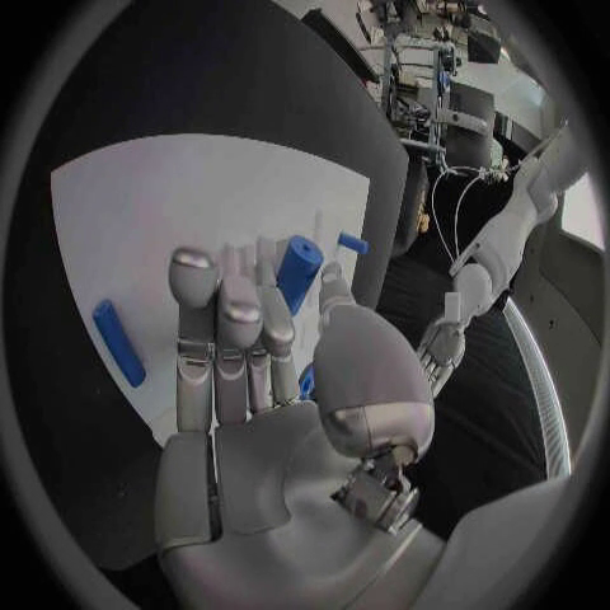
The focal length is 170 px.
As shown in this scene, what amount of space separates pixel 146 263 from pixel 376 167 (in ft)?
1.258

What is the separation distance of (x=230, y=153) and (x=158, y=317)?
4.26 inches

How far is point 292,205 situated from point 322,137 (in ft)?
0.259

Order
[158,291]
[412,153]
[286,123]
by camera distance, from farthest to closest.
[412,153], [286,123], [158,291]

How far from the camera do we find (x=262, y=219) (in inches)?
5.58

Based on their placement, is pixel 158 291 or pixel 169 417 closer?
pixel 158 291

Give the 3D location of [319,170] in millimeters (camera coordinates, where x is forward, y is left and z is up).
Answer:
(173, -23, 122)

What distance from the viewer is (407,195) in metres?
1.105

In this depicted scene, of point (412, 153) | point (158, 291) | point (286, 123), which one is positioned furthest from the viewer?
point (412, 153)

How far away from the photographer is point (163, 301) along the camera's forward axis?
99 mm

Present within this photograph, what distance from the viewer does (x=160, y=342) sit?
0.345 feet

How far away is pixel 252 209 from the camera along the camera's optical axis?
0.428 feet

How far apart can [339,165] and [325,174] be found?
3.7 cm

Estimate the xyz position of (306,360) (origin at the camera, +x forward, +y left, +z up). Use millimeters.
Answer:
(304, -13, -81)

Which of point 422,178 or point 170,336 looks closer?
point 170,336

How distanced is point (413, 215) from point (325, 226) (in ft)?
4.602

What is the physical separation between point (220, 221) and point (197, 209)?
0.065 ft

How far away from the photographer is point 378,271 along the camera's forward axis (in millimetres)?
541

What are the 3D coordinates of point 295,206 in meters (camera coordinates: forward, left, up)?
(0.165, 0.004, 0.080)

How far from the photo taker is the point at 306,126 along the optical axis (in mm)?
139

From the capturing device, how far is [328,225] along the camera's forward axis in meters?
0.217

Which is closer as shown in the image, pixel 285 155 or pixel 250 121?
pixel 250 121

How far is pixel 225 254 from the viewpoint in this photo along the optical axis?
5.00 inches
